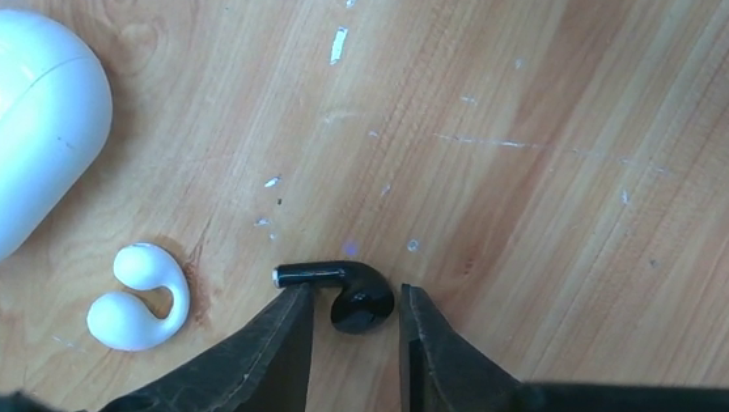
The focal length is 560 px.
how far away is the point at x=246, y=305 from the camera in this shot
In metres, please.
Maybe 0.152 metres.
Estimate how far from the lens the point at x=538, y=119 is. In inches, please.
Roughly 5.6 inches.
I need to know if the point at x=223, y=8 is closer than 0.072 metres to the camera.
nope
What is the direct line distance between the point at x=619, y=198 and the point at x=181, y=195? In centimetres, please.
~11.4 centimetres
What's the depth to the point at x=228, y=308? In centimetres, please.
Roughly 15.2 centimetres.
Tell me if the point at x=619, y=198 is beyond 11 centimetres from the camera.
yep
